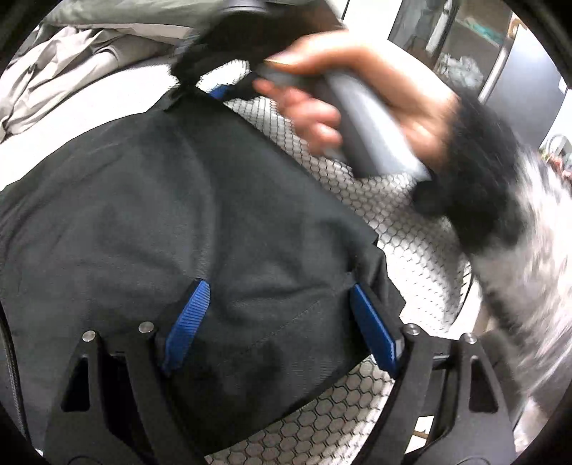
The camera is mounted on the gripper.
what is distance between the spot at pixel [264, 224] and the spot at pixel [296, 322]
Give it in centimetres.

5.7

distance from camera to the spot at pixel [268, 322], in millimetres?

102

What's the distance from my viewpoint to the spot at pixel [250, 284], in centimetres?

11.1

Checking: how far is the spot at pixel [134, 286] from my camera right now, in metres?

0.097

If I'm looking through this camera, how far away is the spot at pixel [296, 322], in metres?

0.103

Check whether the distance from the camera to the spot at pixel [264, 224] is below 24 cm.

yep

